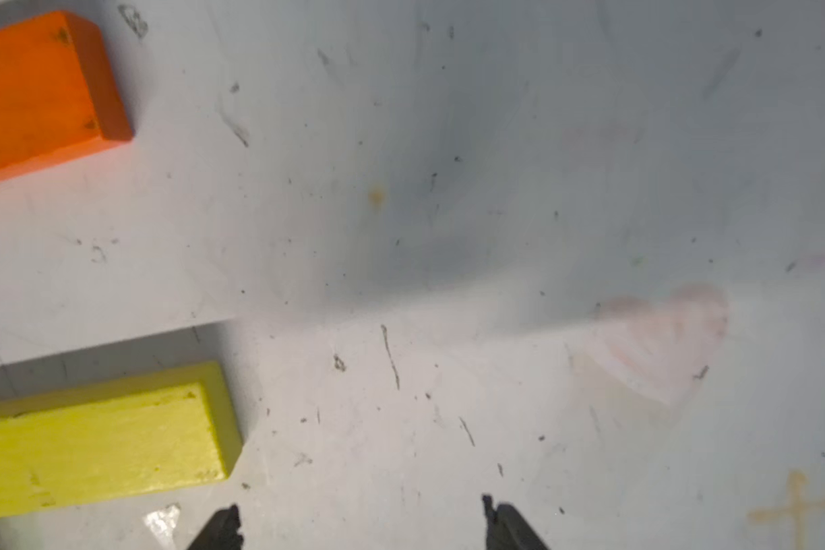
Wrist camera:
Is the yellow block at (x=128, y=436) less than 1 inch from the gripper's fingertips? Answer: No
